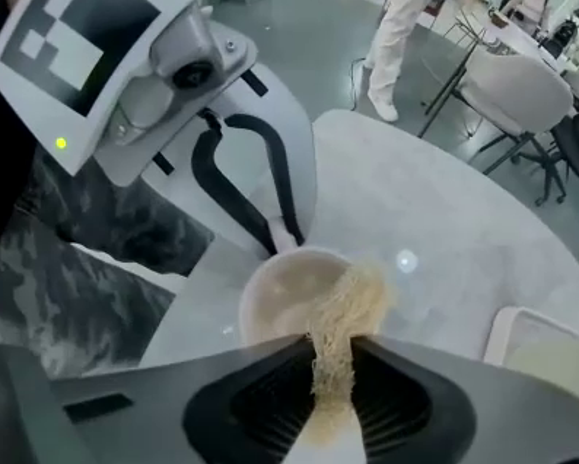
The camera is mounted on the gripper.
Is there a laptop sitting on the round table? No, there's no laptop on the round table.
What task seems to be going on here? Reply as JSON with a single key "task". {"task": "putting a clump of stringy, noodle-like material into a round container"}
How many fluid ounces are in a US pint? There are 16 US fluid ounces in a US pint.
What's the z-distance of the cup near (283,292) from the camera? (in millimetres) 143
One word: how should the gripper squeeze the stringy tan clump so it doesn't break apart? Gently
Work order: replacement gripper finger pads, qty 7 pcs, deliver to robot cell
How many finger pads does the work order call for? 7 pcs
